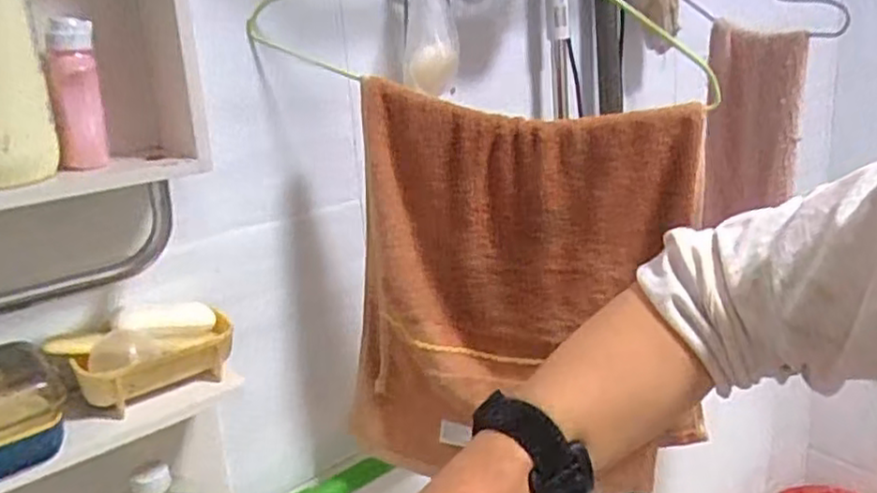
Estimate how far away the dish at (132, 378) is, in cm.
58.1
